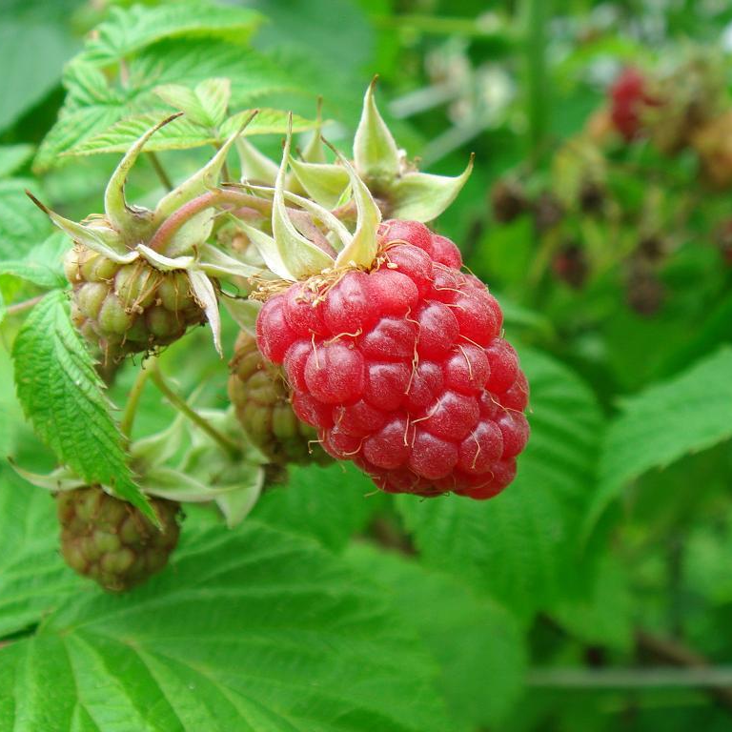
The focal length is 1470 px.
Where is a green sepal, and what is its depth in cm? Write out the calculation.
Pixel: (285, 234)
Edges: (291, 115), (294, 279)
Apparent size = √((294 − 291)² + (279 − 115)²) = 164 px
Physical size ≈ 1.3 cm
Depth = focal length × physical size / apparent size = 1470 × 1.3 / 164 = 11.7 cm
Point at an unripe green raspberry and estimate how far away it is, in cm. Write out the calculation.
Pixel: (128, 303)
Edges: (65, 274), (202, 321)
Apparent size = √((202 − 65)² + (321 − 274)²) = 145 px
Physical size ≈ 1.2 cm
Depth = focal length × physical size / apparent size = 1470 × 1.2 / 145 = 12.2 cm
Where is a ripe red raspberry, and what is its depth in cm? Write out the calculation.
Pixel: (404, 369)
Edges: (320, 275), (507, 484)
Apparent size = √((507 − 320)² + (484 − 275)²) = 280 px
Physical size ≈ 2.2 cm
Depth = focal length × physical size / apparent size = 1470 × 2.2 / 280 = 11.6 cm
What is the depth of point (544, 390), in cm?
18.3
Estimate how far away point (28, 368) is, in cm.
11.9
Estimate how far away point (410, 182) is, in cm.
12.8
